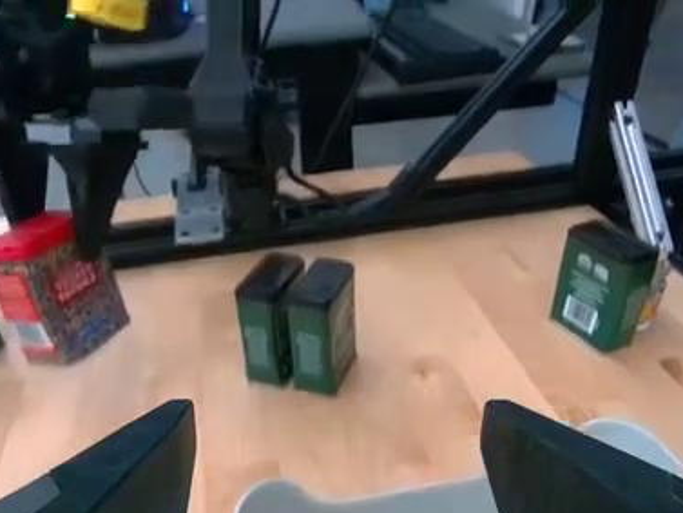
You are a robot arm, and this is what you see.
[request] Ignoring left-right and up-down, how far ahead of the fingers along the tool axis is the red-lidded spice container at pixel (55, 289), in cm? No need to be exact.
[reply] 23
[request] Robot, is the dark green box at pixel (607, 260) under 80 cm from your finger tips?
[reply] yep
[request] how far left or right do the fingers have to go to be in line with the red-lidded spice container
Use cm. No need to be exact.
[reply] 14 to the left
